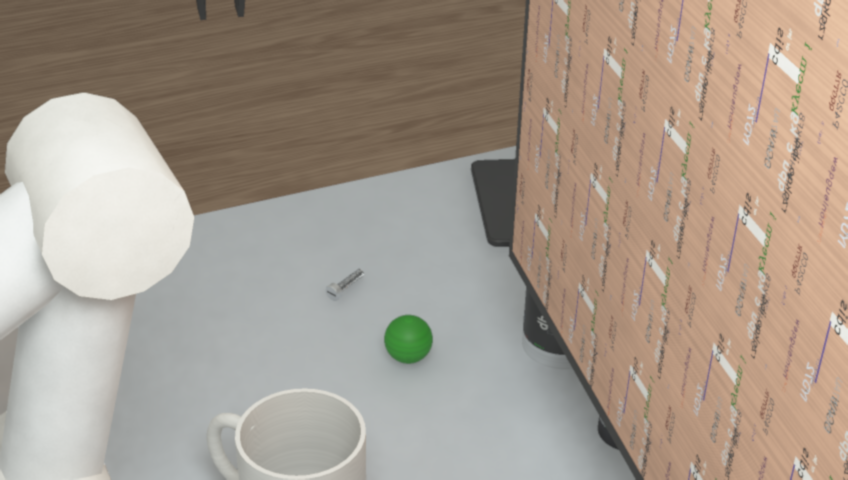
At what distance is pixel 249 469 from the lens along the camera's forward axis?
825mm

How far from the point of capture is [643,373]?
74.8cm

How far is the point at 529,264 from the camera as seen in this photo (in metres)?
0.93

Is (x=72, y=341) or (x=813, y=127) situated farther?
(x=72, y=341)

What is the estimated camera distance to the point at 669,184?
677mm

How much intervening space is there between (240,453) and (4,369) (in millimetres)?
177

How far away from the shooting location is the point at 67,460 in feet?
2.27

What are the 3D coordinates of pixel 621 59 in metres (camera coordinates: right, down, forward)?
(0.109, -0.100, 0.714)

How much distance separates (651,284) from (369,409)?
0.35 m

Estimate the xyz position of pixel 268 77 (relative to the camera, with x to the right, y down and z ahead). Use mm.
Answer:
(-382, -400, 3173)

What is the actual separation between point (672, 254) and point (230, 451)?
42.1 centimetres

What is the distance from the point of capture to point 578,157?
0.80m

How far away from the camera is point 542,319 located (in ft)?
3.37

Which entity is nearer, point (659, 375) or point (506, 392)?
point (659, 375)

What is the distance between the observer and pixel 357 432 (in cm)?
86.8

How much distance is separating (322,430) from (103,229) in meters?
0.33

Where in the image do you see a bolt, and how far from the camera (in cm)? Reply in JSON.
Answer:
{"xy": [342, 285], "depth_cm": 111.9}
